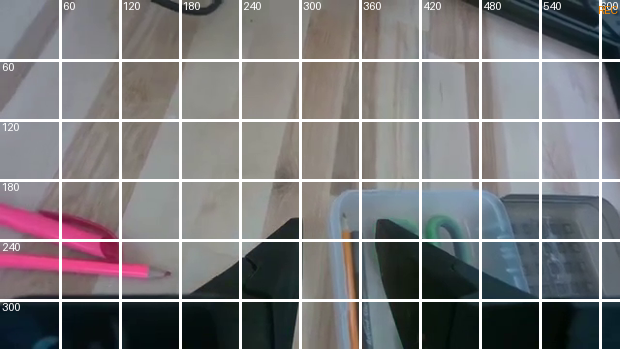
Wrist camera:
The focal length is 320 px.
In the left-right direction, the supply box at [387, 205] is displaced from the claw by 43 mm to the right.
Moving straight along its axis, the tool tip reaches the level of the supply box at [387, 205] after 107 mm.
